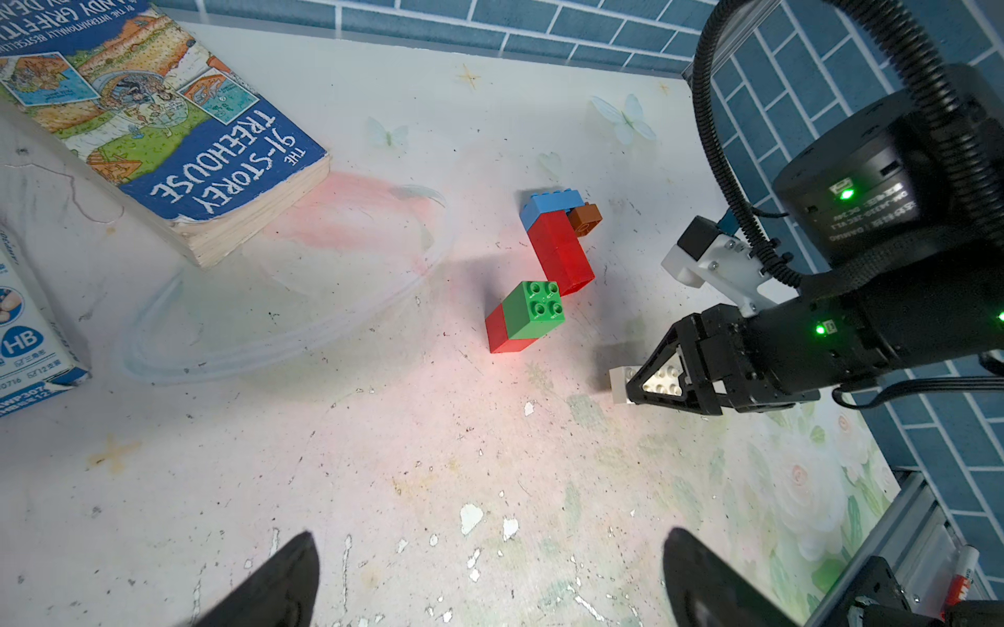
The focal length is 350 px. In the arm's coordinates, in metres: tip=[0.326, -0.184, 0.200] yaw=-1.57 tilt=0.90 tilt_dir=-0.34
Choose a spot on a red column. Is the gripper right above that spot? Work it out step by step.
Red column: at (561, 255)
Spot straight below the gripper: (389, 500)
Error right in the picture: about 0.141 m
Error up in the picture: about 0.208 m
Picture right, in the arm's axes = (cos(yaw), sin(yaw)) = (cos(-1.57), sin(-1.57)) = (0.001, -1.000)
Picture up, in the arm's axes = (-sin(yaw), cos(yaw)) = (1.000, 0.001)
Move = error right * picture right + error up * picture up = 0.141 * (0.001, -1.000) + 0.208 * (1.000, 0.001) = (0.208, -0.141) m
Goal = tip + move = (0.326, -0.184) + (0.208, -0.141) = (0.534, -0.325) m
Distance to move = sqrt(0.208^2 + (-0.141)^2) = 0.251 m
Lined up (within 0.02 m)? 0.251 >= 0.02, so no
